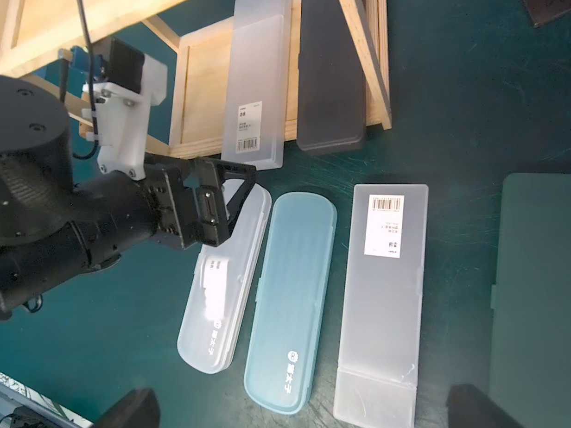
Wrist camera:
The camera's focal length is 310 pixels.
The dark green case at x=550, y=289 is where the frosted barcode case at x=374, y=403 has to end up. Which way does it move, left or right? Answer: right
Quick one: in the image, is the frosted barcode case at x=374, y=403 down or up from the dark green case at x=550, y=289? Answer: down
